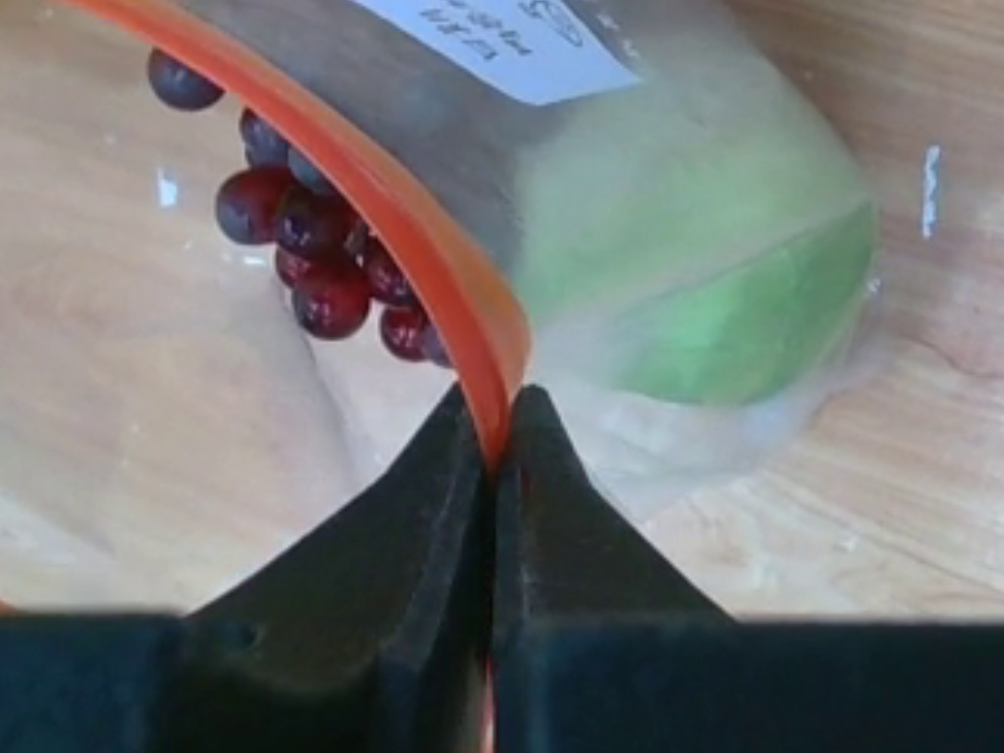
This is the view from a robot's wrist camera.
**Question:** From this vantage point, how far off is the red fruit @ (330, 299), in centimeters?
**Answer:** about 30 centimeters

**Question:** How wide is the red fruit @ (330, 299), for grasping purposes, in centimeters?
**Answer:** about 2 centimeters

